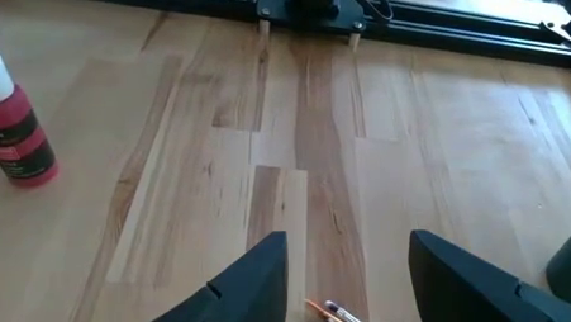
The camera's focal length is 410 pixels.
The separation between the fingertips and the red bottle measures 10.0 inches.
